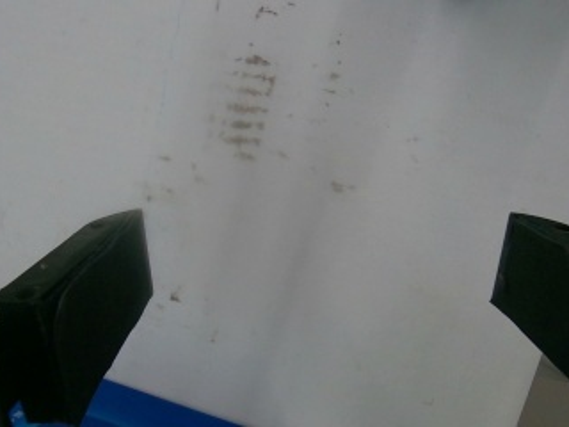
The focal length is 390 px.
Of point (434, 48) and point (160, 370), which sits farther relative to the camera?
point (160, 370)

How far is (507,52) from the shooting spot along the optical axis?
0.25 m

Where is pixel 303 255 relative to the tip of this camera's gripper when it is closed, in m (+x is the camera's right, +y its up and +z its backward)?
(0.003, -0.023, -0.157)

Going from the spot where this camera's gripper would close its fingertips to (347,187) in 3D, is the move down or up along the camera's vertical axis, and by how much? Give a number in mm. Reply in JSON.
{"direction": "up", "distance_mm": 24}

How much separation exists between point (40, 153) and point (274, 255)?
7.65 inches

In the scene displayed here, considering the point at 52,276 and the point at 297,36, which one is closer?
the point at 52,276

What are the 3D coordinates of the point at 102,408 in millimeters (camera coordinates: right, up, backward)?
(-130, -140, -273)

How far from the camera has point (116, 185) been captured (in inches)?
11.14

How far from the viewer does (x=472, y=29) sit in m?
0.25

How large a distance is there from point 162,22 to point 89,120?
89 millimetres

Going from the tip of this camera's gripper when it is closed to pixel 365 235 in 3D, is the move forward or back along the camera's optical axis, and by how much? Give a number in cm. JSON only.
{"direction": "forward", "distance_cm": 15.2}

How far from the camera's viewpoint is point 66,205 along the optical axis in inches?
11.37

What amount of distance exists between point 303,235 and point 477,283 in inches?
4.76

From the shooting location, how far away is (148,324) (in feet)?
0.94

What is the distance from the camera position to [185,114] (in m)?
0.27

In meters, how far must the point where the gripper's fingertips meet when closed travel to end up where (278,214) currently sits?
0.16

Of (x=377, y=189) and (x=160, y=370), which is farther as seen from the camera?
(x=160, y=370)

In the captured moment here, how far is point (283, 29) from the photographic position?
26.1cm

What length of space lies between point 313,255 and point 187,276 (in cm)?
9.4

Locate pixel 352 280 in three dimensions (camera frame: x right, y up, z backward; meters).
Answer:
(0.047, -0.046, -0.267)

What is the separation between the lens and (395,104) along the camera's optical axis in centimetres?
25.6

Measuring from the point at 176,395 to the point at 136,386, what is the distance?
0.108ft

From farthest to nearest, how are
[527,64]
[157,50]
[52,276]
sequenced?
[157,50]
[527,64]
[52,276]

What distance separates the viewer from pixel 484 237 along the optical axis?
255mm

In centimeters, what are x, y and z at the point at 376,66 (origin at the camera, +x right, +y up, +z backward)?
(6.1, 9.8, -25.6)

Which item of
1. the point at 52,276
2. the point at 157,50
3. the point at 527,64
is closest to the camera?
the point at 52,276

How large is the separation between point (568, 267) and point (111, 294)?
89mm
